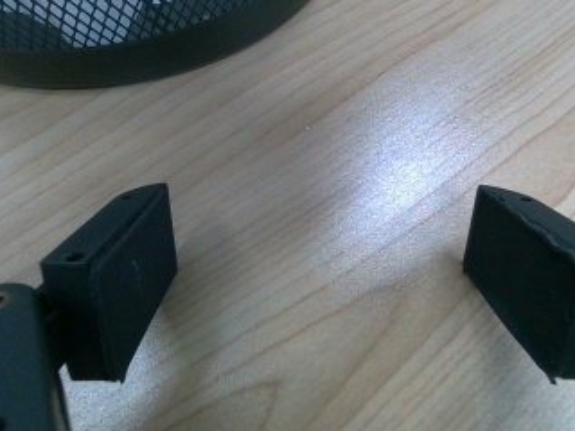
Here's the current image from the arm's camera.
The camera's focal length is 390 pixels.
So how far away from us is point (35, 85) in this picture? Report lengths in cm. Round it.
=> The depth is 13 cm.
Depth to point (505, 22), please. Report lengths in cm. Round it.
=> Point (505, 22) sits about 15 cm away.
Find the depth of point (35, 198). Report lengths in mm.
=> About 117 mm.
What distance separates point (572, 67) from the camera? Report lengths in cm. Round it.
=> It's about 14 cm away.
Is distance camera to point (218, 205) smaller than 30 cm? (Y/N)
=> Y
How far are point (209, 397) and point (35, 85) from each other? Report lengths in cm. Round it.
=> Around 11 cm, point to point.
